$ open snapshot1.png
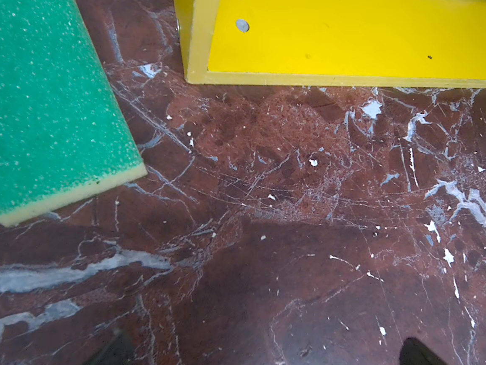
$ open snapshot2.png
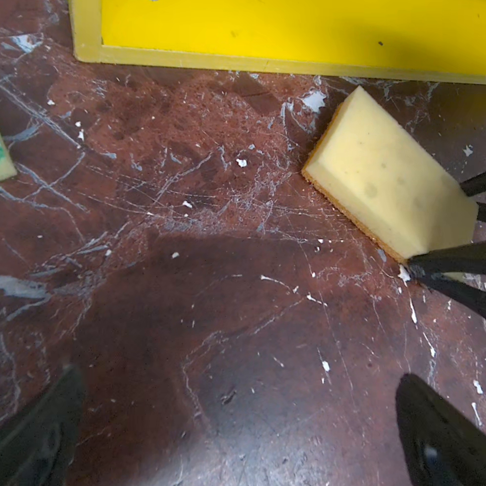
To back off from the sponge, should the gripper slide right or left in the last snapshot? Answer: Left.
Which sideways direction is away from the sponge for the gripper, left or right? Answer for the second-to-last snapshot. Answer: Right.
